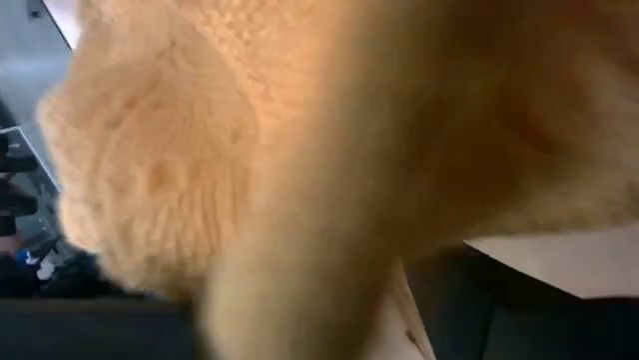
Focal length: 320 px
> I'd like the distance from the camera to the point at x=605, y=311. Use a full sentence.
The distance from the camera to the point at x=605, y=311 is 39 millimetres.
> The point at x=505, y=275 — depth? Use a full sentence.
The distance from the camera to the point at x=505, y=275 is 66 millimetres.
> does the point at x=403, y=326 sit further than 300 millimetres away from the lens
no
